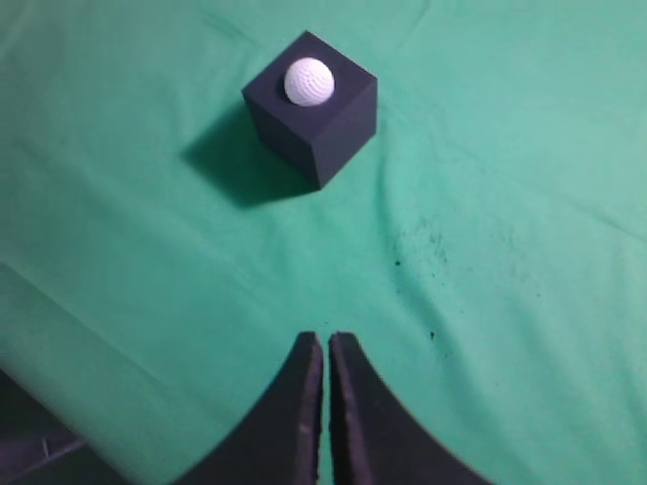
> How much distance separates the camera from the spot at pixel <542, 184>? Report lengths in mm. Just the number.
444
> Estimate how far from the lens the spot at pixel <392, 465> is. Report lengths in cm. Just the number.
6.7
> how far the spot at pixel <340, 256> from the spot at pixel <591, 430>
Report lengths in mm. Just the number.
228
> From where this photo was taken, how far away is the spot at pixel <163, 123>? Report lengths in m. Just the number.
0.505
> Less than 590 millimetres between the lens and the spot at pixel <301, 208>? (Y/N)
Y
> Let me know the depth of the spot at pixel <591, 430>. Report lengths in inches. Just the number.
14.1
